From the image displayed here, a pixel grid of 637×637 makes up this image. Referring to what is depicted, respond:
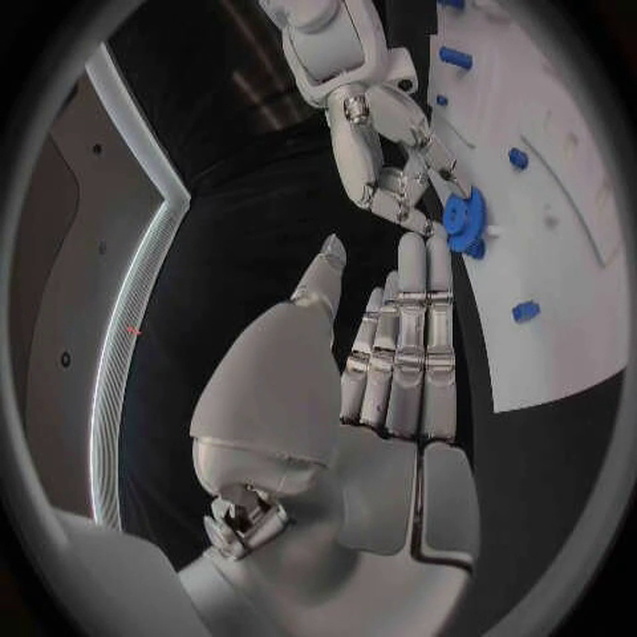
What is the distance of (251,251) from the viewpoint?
0.849 meters

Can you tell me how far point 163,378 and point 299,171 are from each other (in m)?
1.250

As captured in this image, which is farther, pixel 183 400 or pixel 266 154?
pixel 266 154

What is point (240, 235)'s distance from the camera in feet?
2.991

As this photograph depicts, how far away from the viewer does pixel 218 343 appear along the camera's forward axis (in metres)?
0.702

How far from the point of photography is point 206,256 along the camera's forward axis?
913 mm

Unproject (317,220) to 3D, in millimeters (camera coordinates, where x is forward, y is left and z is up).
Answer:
(827, 25, 390)

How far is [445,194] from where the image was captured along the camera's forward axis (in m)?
0.234

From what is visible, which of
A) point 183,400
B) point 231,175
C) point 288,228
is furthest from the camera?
point 231,175

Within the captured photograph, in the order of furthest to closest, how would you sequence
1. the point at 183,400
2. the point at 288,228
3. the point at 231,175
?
1. the point at 231,175
2. the point at 288,228
3. the point at 183,400

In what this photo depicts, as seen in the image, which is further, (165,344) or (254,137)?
(254,137)

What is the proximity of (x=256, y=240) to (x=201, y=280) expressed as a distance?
0.367 m

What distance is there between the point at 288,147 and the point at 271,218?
1.883 ft

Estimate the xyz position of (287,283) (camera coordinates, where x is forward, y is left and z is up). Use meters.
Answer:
(0.738, 0.149, 0.126)

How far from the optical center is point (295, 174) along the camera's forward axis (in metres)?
1.016

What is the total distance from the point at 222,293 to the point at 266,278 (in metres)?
0.242

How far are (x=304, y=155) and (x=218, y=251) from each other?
2.639 ft

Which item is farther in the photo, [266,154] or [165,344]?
[266,154]

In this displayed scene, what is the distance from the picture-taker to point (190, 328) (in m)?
0.757

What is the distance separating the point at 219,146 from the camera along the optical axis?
3.308 feet

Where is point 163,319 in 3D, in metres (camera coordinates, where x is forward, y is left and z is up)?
(0.812, 0.939, 0.008)

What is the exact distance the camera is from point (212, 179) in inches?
46.41

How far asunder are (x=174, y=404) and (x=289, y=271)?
735 mm
